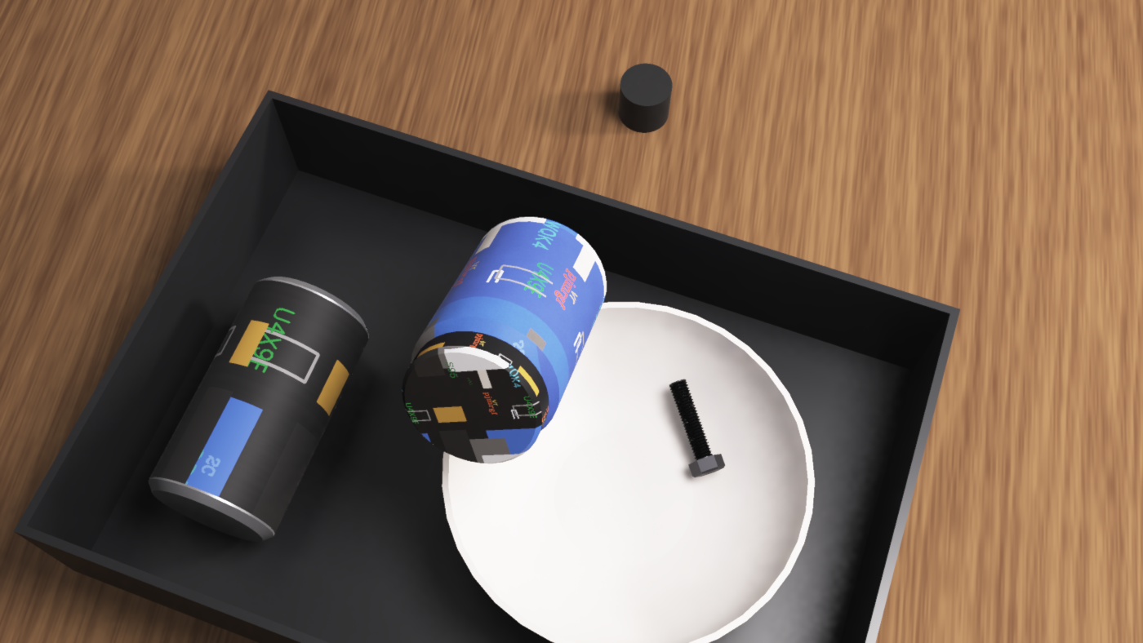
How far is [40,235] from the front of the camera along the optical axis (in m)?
0.70

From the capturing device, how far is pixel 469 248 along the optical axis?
0.69 metres

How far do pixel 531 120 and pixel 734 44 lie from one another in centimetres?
13.9

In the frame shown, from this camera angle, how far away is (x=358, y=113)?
28.99 inches

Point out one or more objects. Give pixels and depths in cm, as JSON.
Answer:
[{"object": "bolt", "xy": [695, 432], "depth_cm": 62.5}, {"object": "jar", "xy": [504, 341], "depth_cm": 50.2}]

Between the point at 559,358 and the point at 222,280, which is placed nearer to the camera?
the point at 559,358

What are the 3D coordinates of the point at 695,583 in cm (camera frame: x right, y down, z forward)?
(6.2, 13.1, 60.3)

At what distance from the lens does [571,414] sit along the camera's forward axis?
64.4 cm

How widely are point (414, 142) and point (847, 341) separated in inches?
10.15

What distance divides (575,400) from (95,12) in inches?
16.01

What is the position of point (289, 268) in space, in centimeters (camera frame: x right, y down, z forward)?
(-16.1, -3.0, 68.7)

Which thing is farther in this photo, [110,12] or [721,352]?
[110,12]

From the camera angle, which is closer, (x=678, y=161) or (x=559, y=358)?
(x=559, y=358)

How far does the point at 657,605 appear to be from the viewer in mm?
597

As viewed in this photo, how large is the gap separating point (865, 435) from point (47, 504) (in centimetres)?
41.1

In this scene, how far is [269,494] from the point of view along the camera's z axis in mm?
580

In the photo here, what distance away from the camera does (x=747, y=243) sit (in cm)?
61.4

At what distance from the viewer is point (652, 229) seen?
629 millimetres
